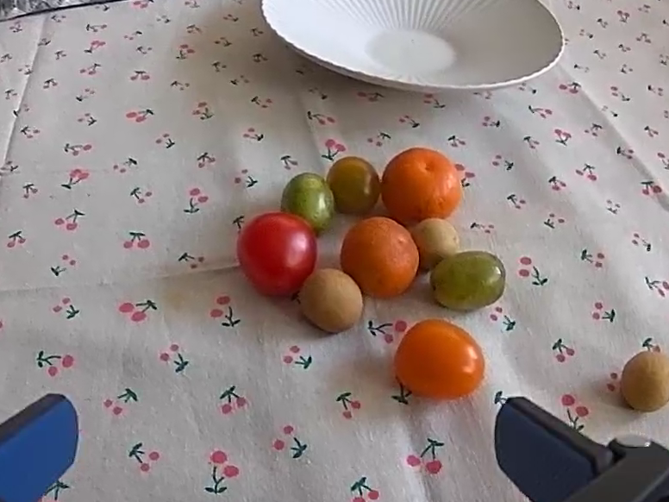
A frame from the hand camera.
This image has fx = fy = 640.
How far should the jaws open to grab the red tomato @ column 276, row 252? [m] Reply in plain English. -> In reality, the red tomato @ column 276, row 252 is 0.036 metres wide.
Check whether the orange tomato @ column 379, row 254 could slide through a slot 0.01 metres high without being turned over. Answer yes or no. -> No.
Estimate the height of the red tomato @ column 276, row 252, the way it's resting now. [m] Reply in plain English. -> As it sits, the red tomato @ column 276, row 252 is 0.028 metres tall.
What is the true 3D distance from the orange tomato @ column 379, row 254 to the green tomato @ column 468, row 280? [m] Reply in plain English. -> As the crow flies, the orange tomato @ column 379, row 254 to the green tomato @ column 468, row 280 is 0.042 metres.
